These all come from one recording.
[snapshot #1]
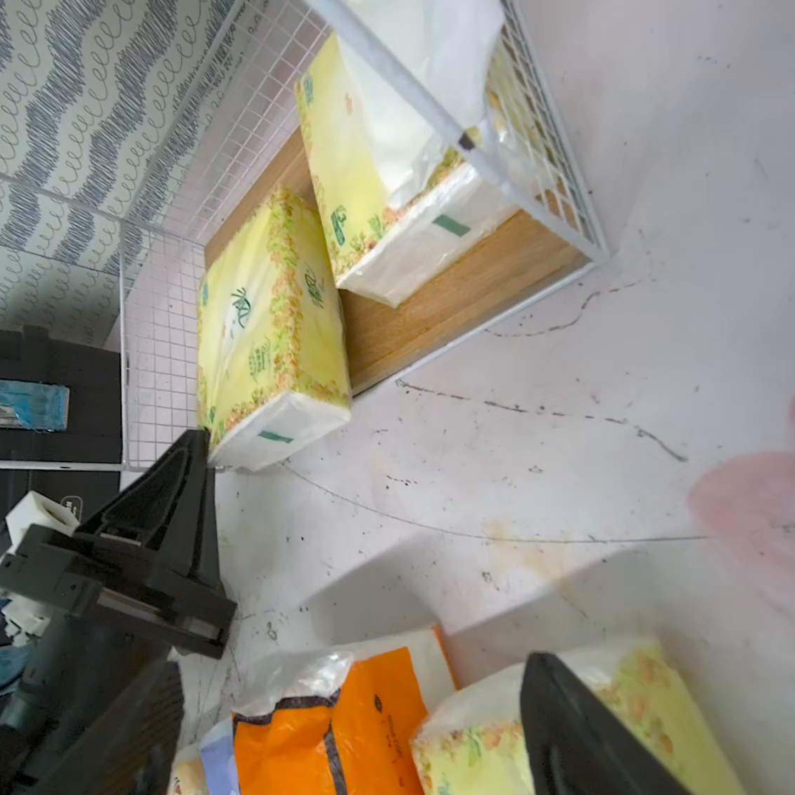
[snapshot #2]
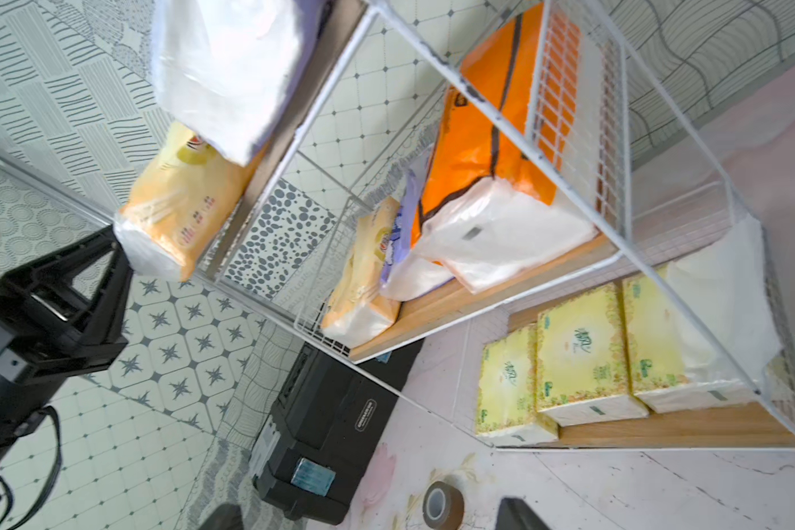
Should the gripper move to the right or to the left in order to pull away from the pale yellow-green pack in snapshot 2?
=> left
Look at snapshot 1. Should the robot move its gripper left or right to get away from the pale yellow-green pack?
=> right
